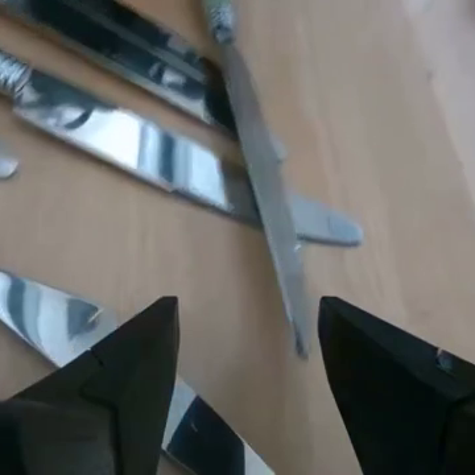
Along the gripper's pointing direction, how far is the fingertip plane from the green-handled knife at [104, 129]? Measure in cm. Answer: That'd be 2.2 cm.
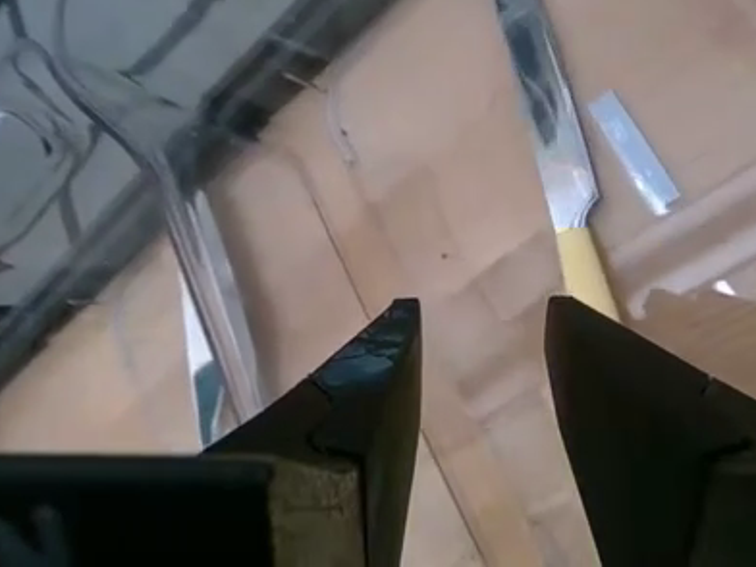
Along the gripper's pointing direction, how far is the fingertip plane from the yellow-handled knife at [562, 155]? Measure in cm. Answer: That'd be 10.1 cm.
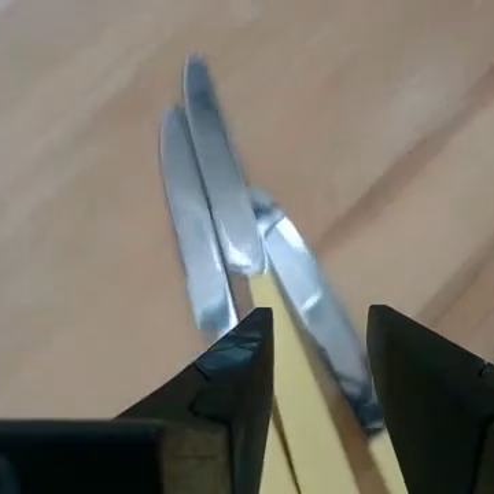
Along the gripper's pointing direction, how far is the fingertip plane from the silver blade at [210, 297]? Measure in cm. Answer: That'd be 5.4 cm.
